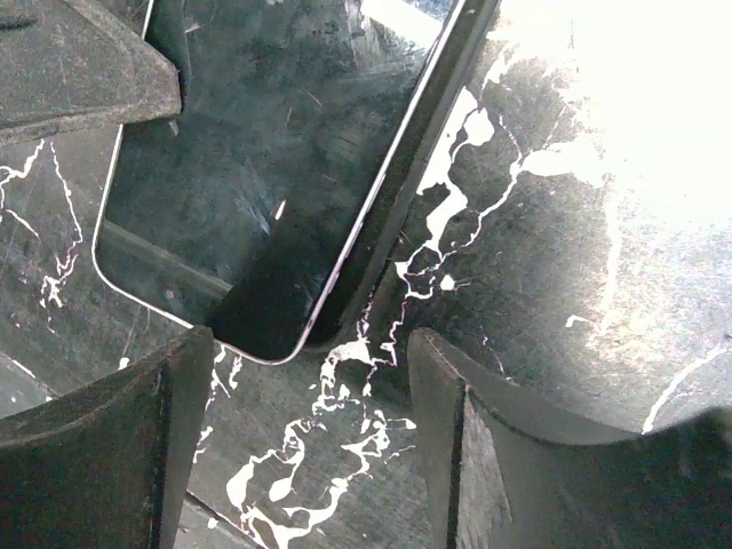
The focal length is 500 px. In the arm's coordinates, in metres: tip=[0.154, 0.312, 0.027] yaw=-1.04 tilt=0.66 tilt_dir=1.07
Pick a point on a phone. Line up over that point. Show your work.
Phone: at (244, 183)
Going straight down, the gripper lands at: (308, 338)
Gap right in the picture: about -0.014 m
Gap up in the picture: about 0.047 m
Picture right, in the arm's axes = (cos(yaw), sin(yaw)) = (cos(-1.04), sin(-1.04)) = (0.506, -0.862)
Picture up, in the arm's axes = (-sin(yaw), cos(yaw)) = (0.862, 0.506)
Move = gap right * picture right + gap up * picture up = -0.014 * (0.506, -0.862) + 0.047 * (0.862, 0.506) = (0.033, 0.036) m
Goal = tip + move = (0.154, 0.312) + (0.033, 0.036) = (0.187, 0.348) m
Distance to move = sqrt(0.033^2 + 0.036^2) = 0.049 m
Lined up before moving (within 0.02 m)? 0.049 >= 0.02, so no
